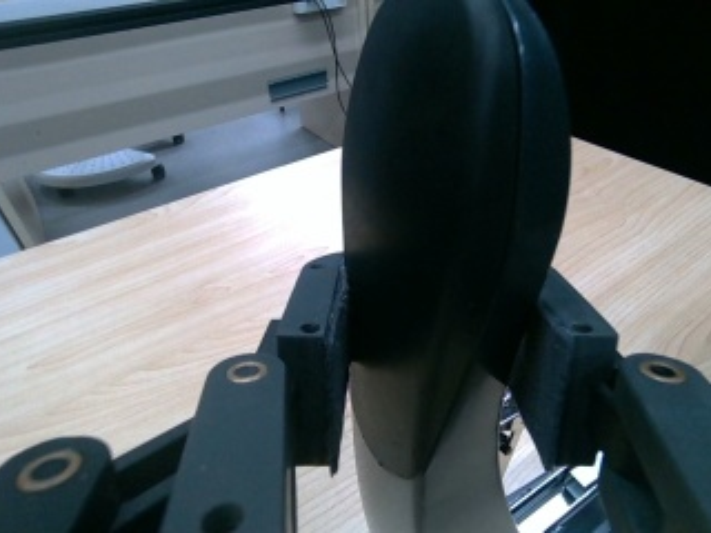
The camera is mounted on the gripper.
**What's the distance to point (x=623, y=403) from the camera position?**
66 mm

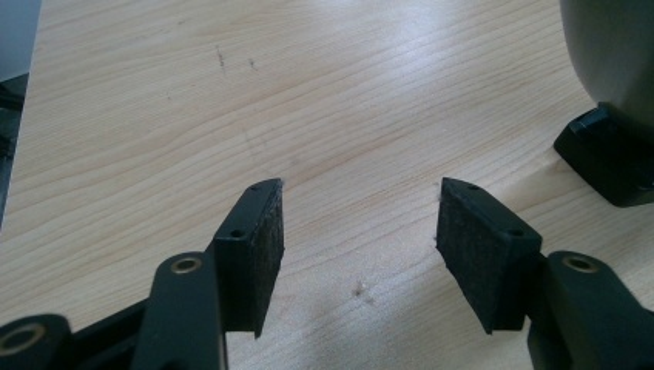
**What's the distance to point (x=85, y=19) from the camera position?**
317 mm

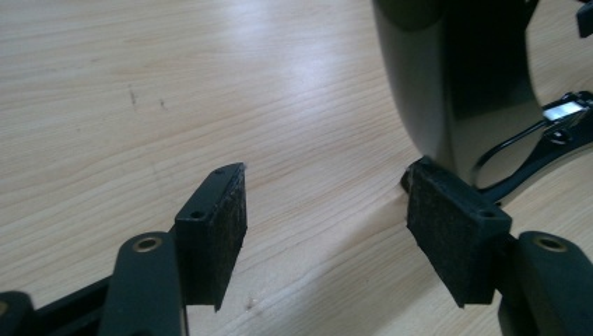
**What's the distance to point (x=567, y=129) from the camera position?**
241 mm

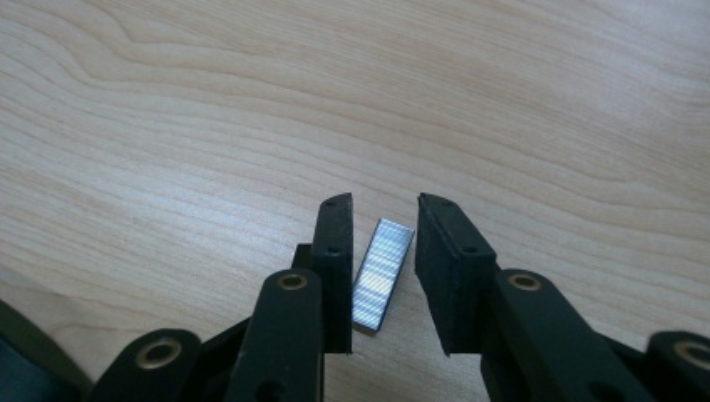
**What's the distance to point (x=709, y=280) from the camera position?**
124 mm

